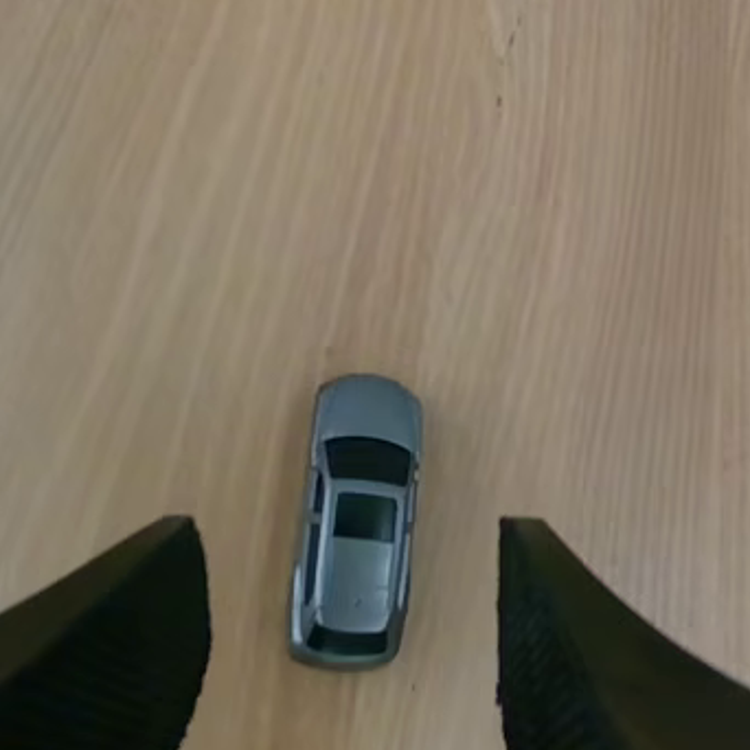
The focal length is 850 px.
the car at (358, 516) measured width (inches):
1.0
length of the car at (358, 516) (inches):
2.6
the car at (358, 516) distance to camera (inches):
7.4
